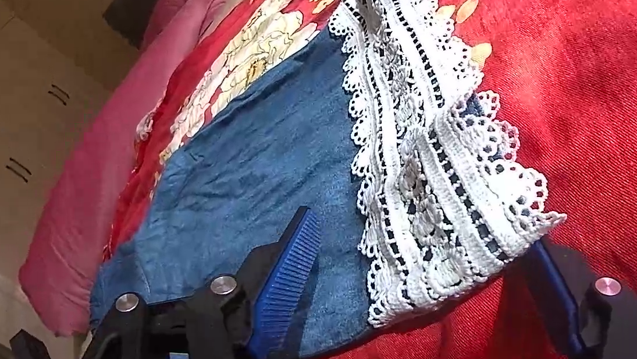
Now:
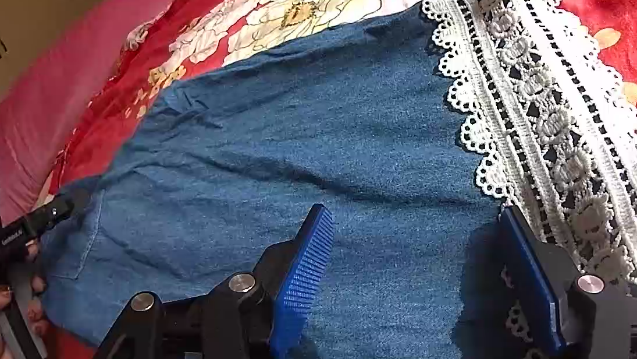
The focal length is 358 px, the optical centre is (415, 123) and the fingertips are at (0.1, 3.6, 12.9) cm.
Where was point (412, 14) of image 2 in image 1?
[325, 35]
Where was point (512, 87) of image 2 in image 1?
[386, 86]
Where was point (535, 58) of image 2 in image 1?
[398, 55]
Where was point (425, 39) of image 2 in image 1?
[338, 52]
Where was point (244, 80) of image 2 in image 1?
[224, 128]
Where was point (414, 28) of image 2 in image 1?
[329, 46]
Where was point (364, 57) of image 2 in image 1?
[298, 82]
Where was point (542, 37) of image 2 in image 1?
[402, 34]
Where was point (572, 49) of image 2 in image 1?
[428, 35]
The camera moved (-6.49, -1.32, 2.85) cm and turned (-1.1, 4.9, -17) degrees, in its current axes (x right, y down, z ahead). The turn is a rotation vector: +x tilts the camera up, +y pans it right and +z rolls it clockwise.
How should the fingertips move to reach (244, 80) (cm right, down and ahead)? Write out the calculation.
Same point in image 1: (224, 128)
Lens distortion: too large to triangulate
Depth by eye ≈ 21.7 cm
Right of the camera ≈ -11.4 cm
Down from the camera ≈ -2.9 cm
From the fingertips = (right, down, depth) - fingertips = (-11.4, -2.9, 21.7) - (0.1, 3.6, 12.9) = (-11.5, -6.5, 8.8) cm
Between the fingers? no
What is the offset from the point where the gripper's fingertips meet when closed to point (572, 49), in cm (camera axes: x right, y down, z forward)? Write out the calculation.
Same point in image 1: (428, 35)
Lens distortion: too large to triangulate
Depth by eye ≈ 13.7 cm
Right of the camera ≈ 6.6 cm
Down from the camera ≈ -3.1 cm
From the fingertips = (right, down, depth) - fingertips = (6.6, -3.1, 13.7) - (0.1, 3.6, 12.9) = (6.5, -6.7, 0.8) cm
Between the fingers? no
